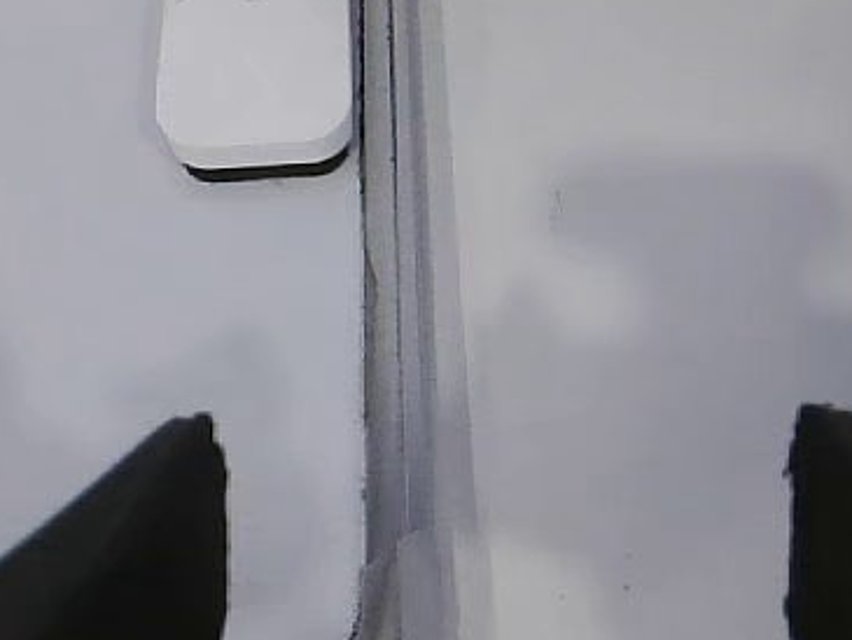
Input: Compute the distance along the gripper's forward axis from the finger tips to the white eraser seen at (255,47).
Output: 26.8 cm.
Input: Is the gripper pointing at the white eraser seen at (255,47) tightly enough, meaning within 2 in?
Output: no
